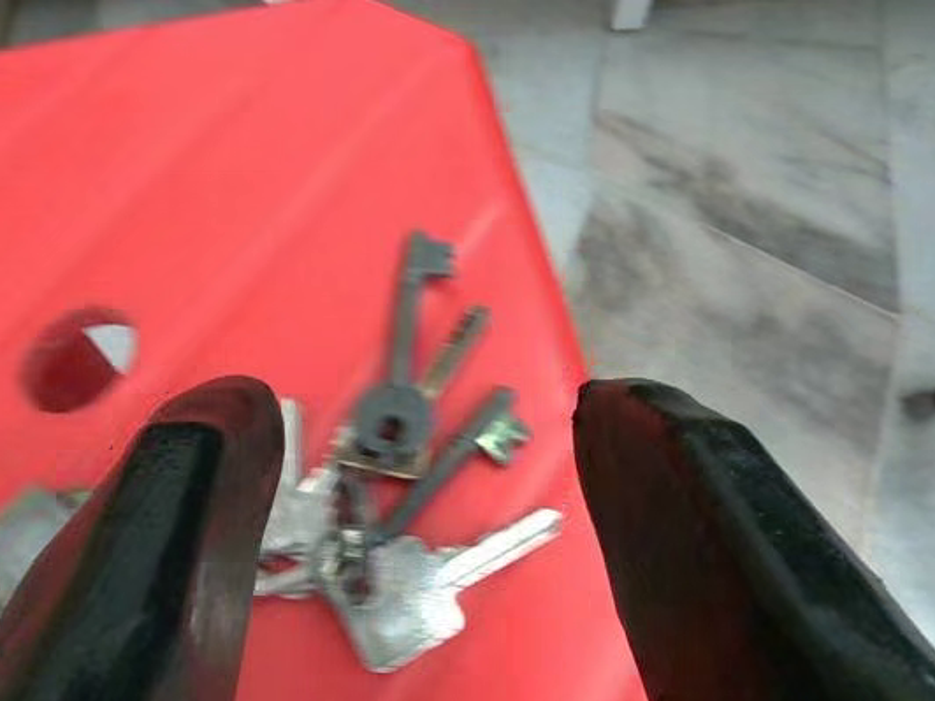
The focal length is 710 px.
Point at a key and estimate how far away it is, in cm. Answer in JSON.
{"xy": [406, 615], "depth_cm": 14.3}
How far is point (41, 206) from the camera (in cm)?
20.3
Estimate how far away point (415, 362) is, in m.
0.17
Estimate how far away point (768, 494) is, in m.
0.06
